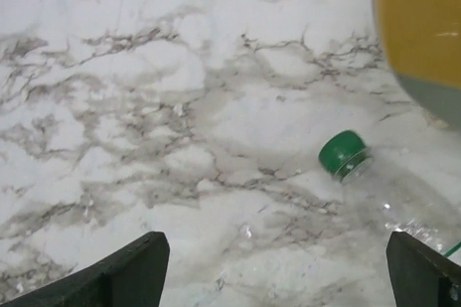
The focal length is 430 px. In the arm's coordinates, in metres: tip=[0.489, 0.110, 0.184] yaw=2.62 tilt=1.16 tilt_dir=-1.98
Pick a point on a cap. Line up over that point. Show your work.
Cap: at (342, 154)
Going straight down, the gripper lands at: (341, 272)
Offset right in the picture ≈ 0.008 m
Offset up in the picture ≈ 0.078 m
Picture right, in the arm's axes = (cos(yaw), sin(yaw)) = (cos(2.62), sin(2.62)) = (-0.867, 0.498)
Picture up, in the arm's axes = (-sin(yaw), cos(yaw)) = (-0.498, -0.867)
Move = offset right × picture right + offset up × picture up = 0.008 × (-0.867, 0.498) + 0.078 × (-0.498, -0.867) = (-0.046, -0.064) m
Goal = tip + move = (0.489, 0.110) + (-0.046, -0.064) = (0.443, 0.046) m
Length of the move = √((-0.046)² + (-0.064)²) = 0.079 m
Lined up to begin with (within 0.02 m)? 0.079 ≥ 0.02, so no
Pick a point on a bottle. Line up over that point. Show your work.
Bottle: at (394, 203)
Going straight down, the gripper lands at: (341, 272)
Offset right in the picture ≈ 0.041 m
Offset up in the picture ≈ 0.048 m
Picture right, in the arm's axes = (cos(yaw), sin(yaw)) = (cos(2.62), sin(2.62)) = (-0.867, 0.498)
Picture up, in the arm's axes = (-sin(yaw), cos(yaw)) = (-0.498, -0.867)
Move = offset right × picture right + offset up × picture up = 0.041 × (-0.867, 0.498) + 0.048 × (-0.498, -0.867) = (-0.059, -0.021) m
Goal = tip + move = (0.489, 0.110) + (-0.059, -0.021) = (0.430, 0.089) m
Length of the move = √((-0.059)² + (-0.021)²) = 0.063 m
Lined up to begin with (within 0.02 m)? 0.063 ≥ 0.02, so no
